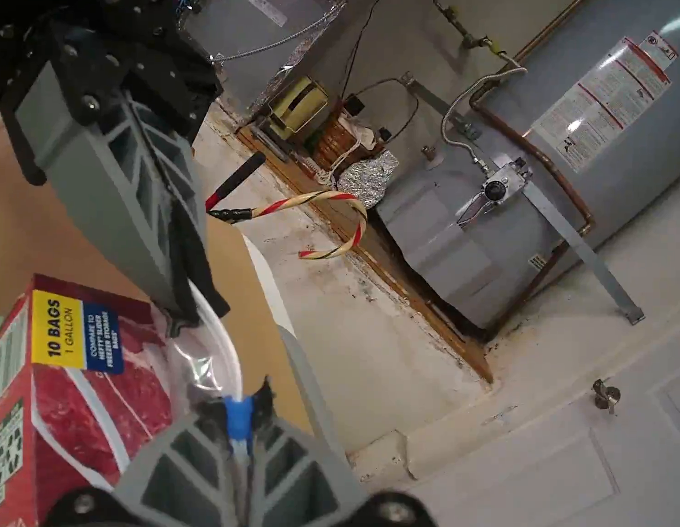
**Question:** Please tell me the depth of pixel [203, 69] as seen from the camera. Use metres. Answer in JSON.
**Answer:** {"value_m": 0.18}

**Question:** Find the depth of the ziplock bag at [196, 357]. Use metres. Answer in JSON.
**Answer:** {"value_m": 0.14}

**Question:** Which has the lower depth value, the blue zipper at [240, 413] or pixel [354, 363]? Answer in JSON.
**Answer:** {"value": "blue zipper at [240, 413]"}

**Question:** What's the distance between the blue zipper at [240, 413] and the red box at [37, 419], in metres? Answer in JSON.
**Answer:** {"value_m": 0.06}

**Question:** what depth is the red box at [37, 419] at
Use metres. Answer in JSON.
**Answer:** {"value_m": 0.11}

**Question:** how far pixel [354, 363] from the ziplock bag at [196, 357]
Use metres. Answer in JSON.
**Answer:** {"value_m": 1.38}

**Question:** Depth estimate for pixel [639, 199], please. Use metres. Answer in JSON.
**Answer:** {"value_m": 1.44}

